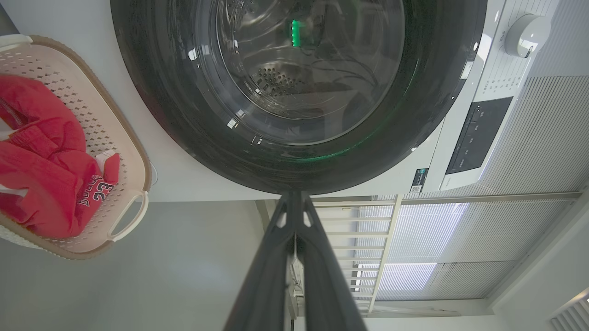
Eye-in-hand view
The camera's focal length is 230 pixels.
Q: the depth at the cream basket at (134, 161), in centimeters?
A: approx. 42 cm
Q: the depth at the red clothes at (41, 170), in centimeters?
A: approx. 27 cm
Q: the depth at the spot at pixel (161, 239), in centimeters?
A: approx. 65 cm
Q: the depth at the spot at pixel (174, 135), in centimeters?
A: approx. 35 cm
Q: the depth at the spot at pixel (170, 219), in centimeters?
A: approx. 70 cm
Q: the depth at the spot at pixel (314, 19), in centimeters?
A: approx. 32 cm
